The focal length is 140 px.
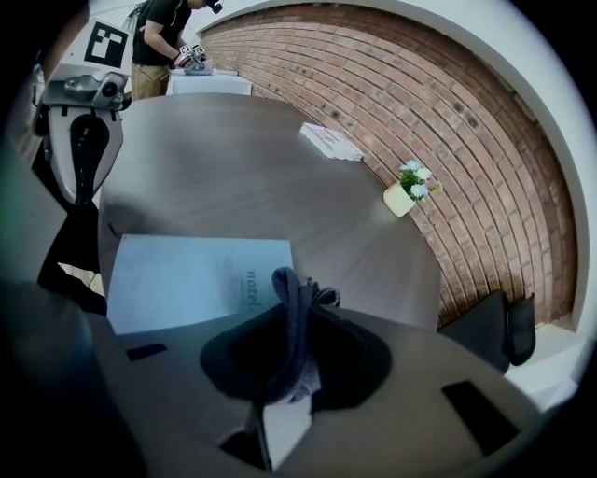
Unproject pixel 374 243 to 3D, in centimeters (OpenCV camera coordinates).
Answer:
(17.5, 1.3, 29.7)

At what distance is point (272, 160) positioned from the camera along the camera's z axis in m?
0.288

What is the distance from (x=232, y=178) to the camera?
0.218m

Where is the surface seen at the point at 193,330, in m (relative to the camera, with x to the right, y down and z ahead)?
(-0.051, 0.046, 0.052)

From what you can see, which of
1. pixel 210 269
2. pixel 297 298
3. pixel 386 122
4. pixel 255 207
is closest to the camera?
pixel 297 298

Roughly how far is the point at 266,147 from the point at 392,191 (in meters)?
0.423

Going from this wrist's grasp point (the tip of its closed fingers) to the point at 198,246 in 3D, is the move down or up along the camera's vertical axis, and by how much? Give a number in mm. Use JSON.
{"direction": "up", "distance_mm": 43}

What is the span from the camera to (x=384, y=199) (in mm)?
441

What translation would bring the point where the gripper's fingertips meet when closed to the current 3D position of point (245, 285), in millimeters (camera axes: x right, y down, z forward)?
(-50, -1, 37)

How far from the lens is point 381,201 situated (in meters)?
0.429

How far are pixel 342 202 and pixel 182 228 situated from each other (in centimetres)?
31.2

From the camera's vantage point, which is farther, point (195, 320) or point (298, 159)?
point (298, 159)

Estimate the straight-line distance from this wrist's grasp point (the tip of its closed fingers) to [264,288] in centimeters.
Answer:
5.4

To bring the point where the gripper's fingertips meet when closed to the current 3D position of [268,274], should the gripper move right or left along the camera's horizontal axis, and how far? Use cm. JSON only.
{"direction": "left", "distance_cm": 2.8}

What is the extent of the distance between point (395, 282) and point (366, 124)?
62.3 centimetres

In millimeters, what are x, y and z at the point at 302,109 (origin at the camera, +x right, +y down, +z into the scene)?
(27, -713, 625)

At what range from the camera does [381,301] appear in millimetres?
224

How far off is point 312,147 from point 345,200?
227mm

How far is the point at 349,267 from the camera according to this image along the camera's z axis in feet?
0.757

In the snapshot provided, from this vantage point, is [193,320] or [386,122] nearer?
[193,320]

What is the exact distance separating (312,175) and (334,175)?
87mm

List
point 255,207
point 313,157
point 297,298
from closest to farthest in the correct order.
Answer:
point 297,298, point 255,207, point 313,157

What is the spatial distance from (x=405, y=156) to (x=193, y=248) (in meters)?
0.696

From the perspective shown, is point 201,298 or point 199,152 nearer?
point 201,298

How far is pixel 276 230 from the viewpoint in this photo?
207 mm

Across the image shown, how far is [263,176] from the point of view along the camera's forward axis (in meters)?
0.250

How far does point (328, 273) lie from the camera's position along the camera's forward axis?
0.208 m
